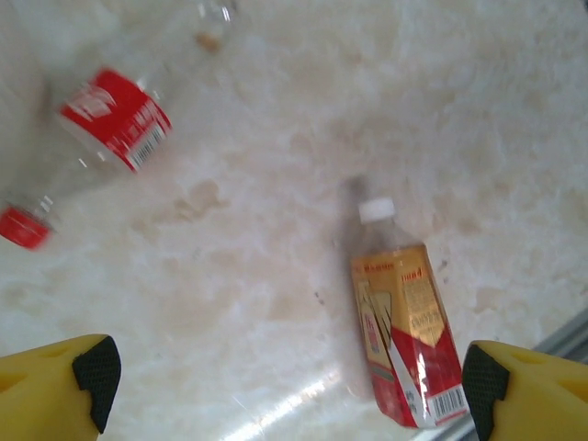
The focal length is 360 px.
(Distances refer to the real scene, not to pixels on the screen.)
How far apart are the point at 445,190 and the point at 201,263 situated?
0.260 m

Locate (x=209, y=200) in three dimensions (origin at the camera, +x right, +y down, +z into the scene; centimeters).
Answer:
(-6.6, -1.9, 30.5)

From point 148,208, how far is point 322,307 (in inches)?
6.70

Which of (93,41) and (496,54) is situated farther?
(496,54)

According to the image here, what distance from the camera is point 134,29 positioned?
0.998ft

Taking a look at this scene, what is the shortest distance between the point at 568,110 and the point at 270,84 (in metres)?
0.393

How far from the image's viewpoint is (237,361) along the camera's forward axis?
0.968ft

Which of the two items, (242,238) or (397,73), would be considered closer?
(242,238)

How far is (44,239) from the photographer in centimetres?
23.8

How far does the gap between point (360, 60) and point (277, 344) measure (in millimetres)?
290

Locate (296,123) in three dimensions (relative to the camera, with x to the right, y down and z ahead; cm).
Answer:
(0.8, -9.4, 33.8)

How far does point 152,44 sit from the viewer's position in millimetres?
307

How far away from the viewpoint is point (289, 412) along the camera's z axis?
0.302 meters

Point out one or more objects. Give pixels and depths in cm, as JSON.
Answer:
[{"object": "red label", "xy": [116, 119], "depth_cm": 23.2}]

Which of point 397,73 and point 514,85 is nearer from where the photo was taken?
point 397,73

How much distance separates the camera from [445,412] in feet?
0.891

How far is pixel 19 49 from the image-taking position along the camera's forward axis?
23.4 cm

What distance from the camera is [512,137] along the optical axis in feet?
1.378
